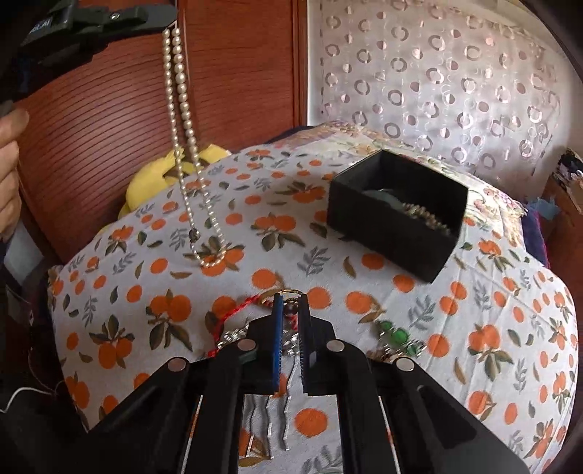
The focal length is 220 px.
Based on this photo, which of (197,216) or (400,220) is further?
(197,216)

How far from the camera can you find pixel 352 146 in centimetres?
107.4

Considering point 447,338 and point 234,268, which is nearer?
point 447,338

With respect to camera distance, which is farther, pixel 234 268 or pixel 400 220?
pixel 234 268

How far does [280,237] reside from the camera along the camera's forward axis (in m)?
0.229

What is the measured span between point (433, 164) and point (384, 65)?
3.826 feet

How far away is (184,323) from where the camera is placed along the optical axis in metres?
0.162

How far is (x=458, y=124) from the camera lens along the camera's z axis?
1265mm

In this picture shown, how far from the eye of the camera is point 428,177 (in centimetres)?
23.2

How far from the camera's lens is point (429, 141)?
5.058ft

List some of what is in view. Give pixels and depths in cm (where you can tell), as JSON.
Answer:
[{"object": "pearl necklace", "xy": [182, 120]}, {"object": "orange-print cloth", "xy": [474, 284], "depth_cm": 17.3}, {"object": "red cord bracelet", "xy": [232, 312]}, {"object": "silver hair comb", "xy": [285, 419], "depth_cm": 11.2}, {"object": "black box", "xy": [395, 215], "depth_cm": 16.9}]

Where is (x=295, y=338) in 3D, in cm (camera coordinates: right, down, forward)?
(0.3, 6.6, 15.1)

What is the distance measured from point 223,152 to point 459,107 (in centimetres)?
188.0

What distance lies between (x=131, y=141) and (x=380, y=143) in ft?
4.061

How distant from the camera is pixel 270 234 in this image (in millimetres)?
232

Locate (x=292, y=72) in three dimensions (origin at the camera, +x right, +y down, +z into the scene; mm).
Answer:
(11, -986, 993)

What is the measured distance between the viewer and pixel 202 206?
277 mm

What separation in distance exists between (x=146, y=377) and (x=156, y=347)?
2.8 cm
